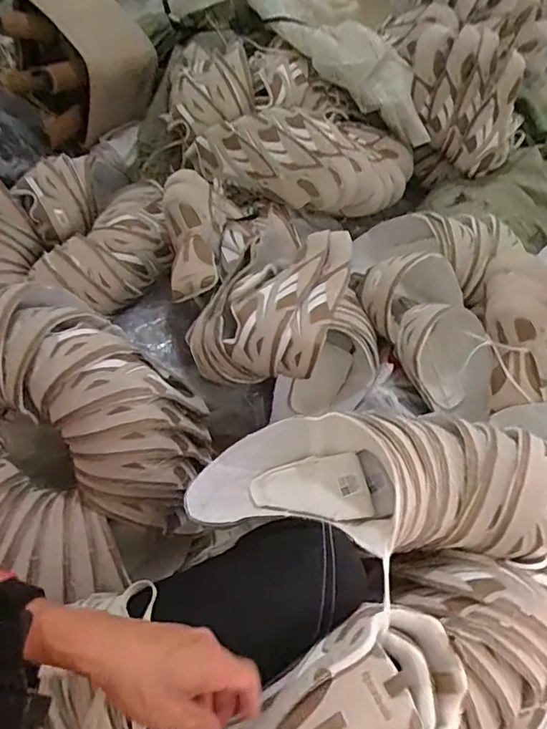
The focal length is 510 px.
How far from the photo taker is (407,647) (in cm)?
43.1

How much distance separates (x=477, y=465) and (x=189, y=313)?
1.839 ft

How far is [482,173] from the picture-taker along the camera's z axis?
4.046 ft

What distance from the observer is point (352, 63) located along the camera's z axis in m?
1.107

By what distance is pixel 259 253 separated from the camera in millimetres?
821

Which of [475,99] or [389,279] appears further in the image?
[475,99]

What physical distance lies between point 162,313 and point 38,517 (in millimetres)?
410

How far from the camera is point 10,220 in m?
0.943

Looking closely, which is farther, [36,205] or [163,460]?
[36,205]

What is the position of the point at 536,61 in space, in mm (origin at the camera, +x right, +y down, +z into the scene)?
(683, -787, 1320)

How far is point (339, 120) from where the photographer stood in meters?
1.185

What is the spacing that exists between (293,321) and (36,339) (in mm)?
347

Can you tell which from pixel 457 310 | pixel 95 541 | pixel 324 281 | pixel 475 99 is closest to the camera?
pixel 95 541

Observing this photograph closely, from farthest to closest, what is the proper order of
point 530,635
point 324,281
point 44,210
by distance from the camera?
point 44,210 → point 324,281 → point 530,635

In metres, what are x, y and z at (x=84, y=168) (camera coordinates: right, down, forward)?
(-0.393, -0.406, 1.054)

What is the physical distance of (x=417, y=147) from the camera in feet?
4.133

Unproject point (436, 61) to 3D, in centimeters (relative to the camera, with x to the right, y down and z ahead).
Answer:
(35.6, -66.2, 111.2)

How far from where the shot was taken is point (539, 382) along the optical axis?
85.1 centimetres

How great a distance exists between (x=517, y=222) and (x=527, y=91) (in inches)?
24.10

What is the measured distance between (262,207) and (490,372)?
0.533m

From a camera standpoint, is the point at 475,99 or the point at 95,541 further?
the point at 475,99

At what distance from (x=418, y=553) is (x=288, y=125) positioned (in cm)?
82.7

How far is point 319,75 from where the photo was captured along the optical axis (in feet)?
3.794
